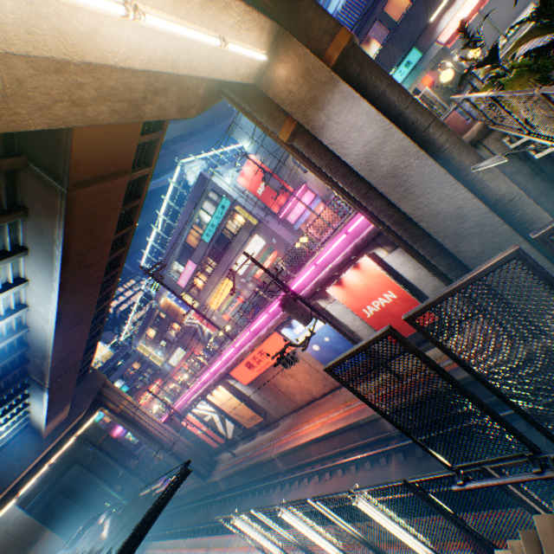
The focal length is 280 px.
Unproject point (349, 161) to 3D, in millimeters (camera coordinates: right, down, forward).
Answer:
(2218, -3546, 8500)

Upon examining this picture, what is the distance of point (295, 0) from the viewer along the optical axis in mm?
7328

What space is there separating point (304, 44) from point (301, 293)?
407 inches

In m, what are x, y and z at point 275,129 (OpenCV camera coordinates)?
(-0.04, -4.86, 9.12)

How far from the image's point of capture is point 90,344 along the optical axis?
828 inches

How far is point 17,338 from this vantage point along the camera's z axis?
12.5 meters

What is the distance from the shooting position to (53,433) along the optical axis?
74.4ft

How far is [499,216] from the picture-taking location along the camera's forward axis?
821 cm

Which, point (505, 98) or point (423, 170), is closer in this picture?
point (505, 98)

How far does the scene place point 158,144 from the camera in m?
11.6

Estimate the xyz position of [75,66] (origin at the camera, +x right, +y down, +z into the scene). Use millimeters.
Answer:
(-3145, -3293, 4328)

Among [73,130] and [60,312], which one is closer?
[73,130]

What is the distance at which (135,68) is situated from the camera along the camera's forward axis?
14.7 feet

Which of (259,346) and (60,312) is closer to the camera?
(60,312)

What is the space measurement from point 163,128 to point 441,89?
1743 cm

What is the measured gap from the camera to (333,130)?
8219 mm

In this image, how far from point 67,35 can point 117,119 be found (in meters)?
2.48

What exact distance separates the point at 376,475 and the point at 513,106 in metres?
14.5

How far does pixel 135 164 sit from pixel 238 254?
58.1ft

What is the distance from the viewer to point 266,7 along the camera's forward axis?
24.9 feet

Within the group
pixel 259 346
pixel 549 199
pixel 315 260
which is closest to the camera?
pixel 549 199

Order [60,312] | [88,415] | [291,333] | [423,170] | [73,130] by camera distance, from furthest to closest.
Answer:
1. [88,415]
2. [291,333]
3. [60,312]
4. [423,170]
5. [73,130]

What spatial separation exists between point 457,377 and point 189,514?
3137 cm
